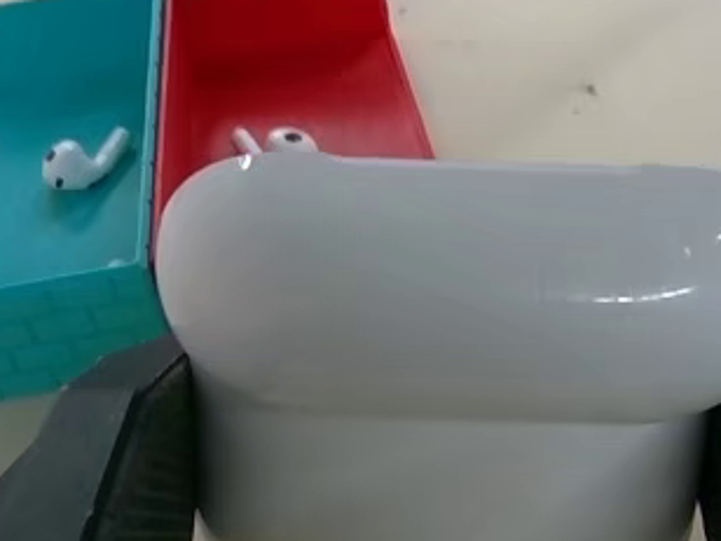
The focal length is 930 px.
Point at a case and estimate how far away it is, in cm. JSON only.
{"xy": [474, 279], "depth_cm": 7.6}
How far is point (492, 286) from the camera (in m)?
0.076
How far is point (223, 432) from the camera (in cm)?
8.8
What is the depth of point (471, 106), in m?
0.346
